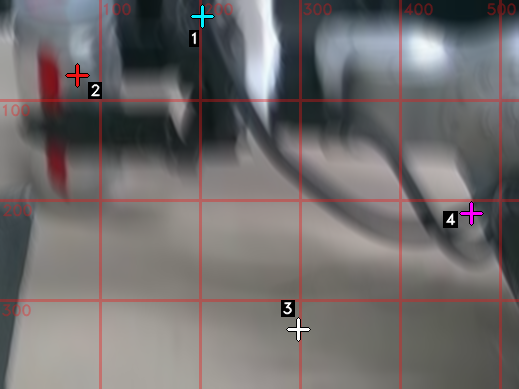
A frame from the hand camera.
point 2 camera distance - 328 mm
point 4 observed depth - 336 mm
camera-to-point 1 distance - 284 mm
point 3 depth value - 300 mm
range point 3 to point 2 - 164 mm
